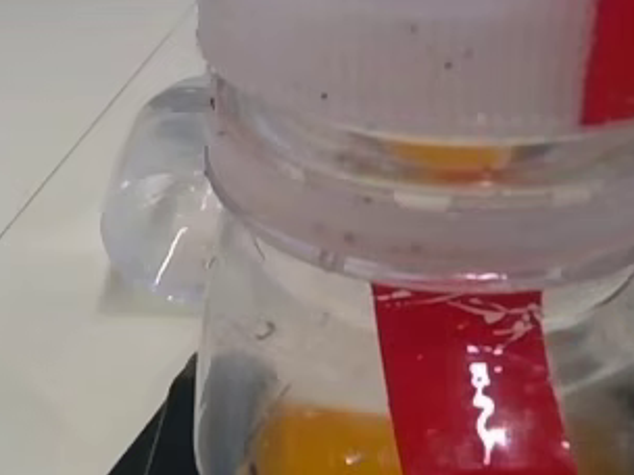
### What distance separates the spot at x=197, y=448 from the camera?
6.9 centimetres.

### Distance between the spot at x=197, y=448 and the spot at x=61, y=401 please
21.5 centimetres.

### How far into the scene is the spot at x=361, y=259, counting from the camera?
6.0 centimetres.

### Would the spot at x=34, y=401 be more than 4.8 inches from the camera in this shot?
Yes.

